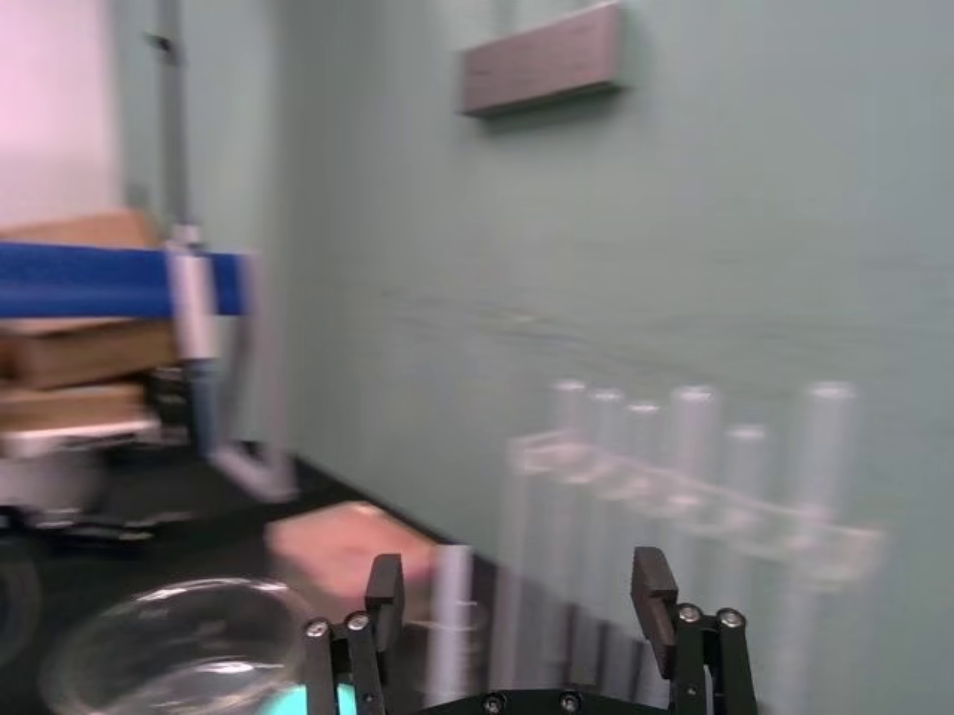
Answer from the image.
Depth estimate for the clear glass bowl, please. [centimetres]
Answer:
28.4
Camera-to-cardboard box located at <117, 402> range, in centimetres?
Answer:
157.8
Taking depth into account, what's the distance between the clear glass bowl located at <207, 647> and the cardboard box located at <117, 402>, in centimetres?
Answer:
155.3
